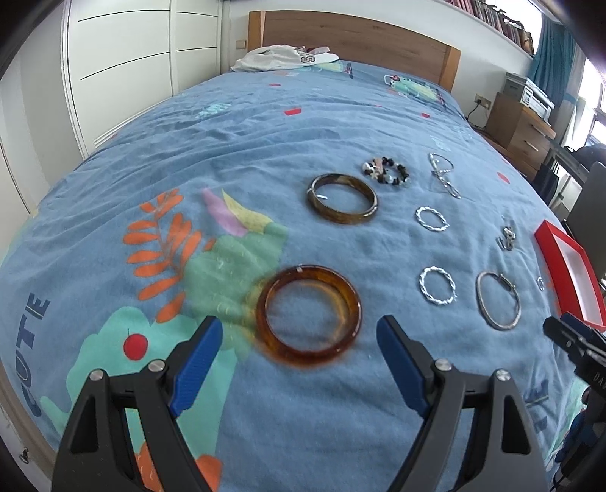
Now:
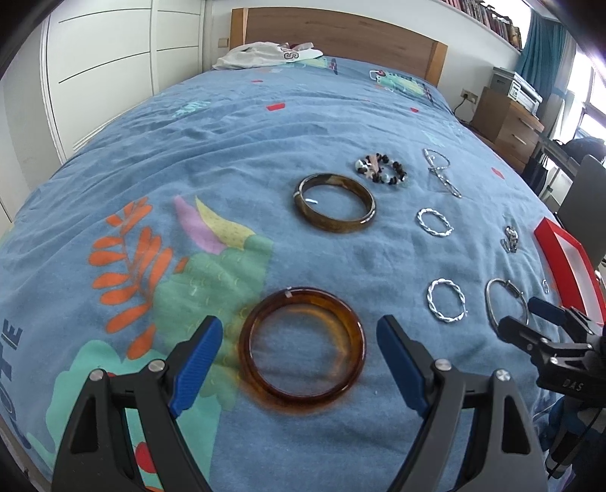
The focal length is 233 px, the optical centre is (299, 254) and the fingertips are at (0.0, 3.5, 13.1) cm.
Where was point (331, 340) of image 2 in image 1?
[332, 309]
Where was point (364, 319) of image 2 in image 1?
[362, 294]
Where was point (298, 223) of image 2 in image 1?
[309, 214]
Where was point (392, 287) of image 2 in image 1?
[387, 269]
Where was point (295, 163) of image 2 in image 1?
[308, 163]
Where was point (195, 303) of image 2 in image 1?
[220, 275]
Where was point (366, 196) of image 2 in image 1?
[369, 194]
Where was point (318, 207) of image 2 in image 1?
[327, 202]
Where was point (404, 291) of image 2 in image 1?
[398, 274]
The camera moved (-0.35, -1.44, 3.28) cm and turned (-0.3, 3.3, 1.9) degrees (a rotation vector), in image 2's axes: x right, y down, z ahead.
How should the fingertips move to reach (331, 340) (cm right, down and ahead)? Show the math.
Match in image 1: (332, 309)
Lens distortion: too large to triangulate
Estimated depth ≈ 13.5 cm
Right of the camera ≈ 1.9 cm
Down from the camera ≈ 5.3 cm
From the fingertips = (right, down, depth) - fingertips = (1.9, 5.3, 13.5) - (0.0, 3.5, 13.1) = (1.9, 1.8, 0.4) cm
Between the fingers? no
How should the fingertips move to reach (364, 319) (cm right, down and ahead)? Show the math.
Match in image 1: (362, 294)
Lens distortion: too large to triangulate
Estimated depth ≈ 14.5 cm
Right of the camera ≈ 4.3 cm
Down from the camera ≈ 4.2 cm
From the fingertips = (right, down, depth) - fingertips = (4.3, 4.2, 14.5) - (0.0, 3.5, 13.1) = (4.3, 0.7, 1.4) cm
Between the fingers? maybe
